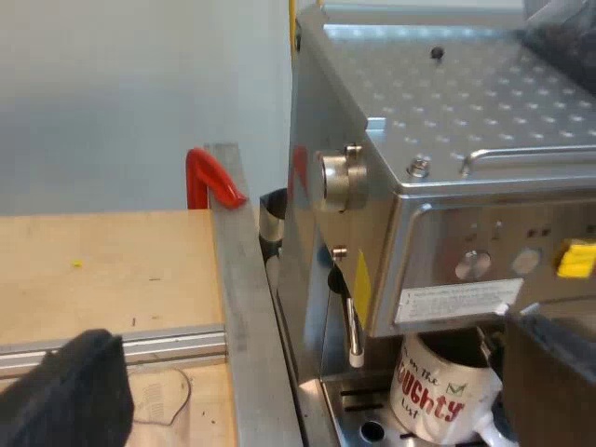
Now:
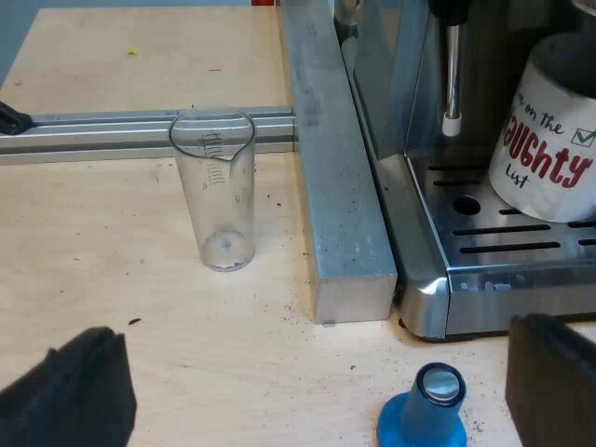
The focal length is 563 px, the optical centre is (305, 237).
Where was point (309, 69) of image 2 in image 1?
[238, 290]
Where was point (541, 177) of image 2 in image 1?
[428, 413]
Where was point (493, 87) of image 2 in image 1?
hidden
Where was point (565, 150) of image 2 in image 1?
[443, 397]
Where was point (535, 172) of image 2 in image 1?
[422, 409]
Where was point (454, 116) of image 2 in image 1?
[358, 353]
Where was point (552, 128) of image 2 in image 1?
[431, 381]
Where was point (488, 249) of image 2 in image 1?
out of view
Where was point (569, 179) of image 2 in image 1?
[449, 416]
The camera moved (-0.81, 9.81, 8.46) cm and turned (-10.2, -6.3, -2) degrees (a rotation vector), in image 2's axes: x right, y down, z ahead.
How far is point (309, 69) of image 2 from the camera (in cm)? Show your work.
Same point in image 1: (238, 290)
Lens distortion: small
With the camera's turn undone = (238, 290) rotated by (10.2, 6.3, 2) degrees = (300, 188)
Parallax in y = 188 - 69 = 119 px
Pixels from centre = 188 - 237 = -49 px
Depth = (focal length × move down - pixels from centre × move ahead) / parallax = (563 × 9.81 - (-49) × 8.46) / 119 = (5523.03 - (-414.54)) / 119 = 5937.57 / 119 = 49.9 cm
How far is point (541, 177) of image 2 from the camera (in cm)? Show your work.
Same point in image 1: (428, 413)
Lens distortion: small
With the camera's turn undone = (428, 413) rotated by (10.2, 6.3, 2) degrees = (484, 316)
Parallax in y = 316 - 177 = 139 px
Pixels from centre = 316 - 237 = 79 px
Depth = (focal length × move down - pixels from centre × move ahead) / parallax = (563 × 9.81 - 79 × 8.46) / 139 = (5523.03 - 668.34) / 139 = 4854.69 / 139 = 34.9 cm
